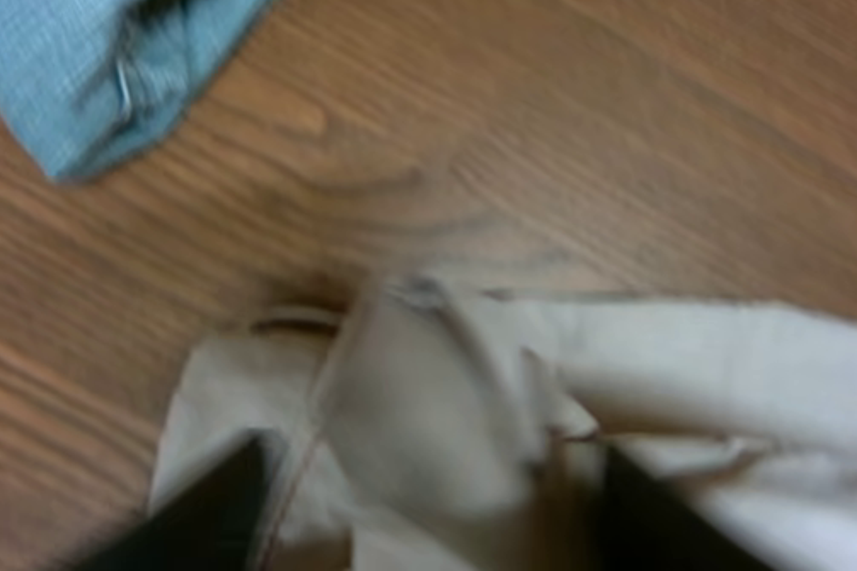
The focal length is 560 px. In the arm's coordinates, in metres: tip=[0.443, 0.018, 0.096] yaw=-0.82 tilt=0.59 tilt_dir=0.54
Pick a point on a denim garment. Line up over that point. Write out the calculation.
Denim garment: pixel (92, 40)
Going straight down, the gripper lands at: (392, 395)
Error right in the image ~ -0.085 m
Error up in the image ~ 0.098 m
Image right, in the arm's axes = (cos(yaw), sin(yaw)) = (cos(-0.82), sin(-0.82)) = (0.682, -0.731)
Image up, in the arm's axes = (-sin(yaw), cos(yaw)) = (0.731, 0.682)
Move = error right * image right + error up * image up = -0.085 * (0.682, -0.731) + 0.098 * (0.731, 0.682) = (0.014, 0.129) m
Goal = tip + move = (0.443, 0.018) + (0.014, 0.129) = (0.457, 0.147) m
Distance to move = sqrt(0.014**2 + 0.129**2) = 0.130 m
Lined up before the move (within 0.02 m)? 0.130 >= 0.02, so no
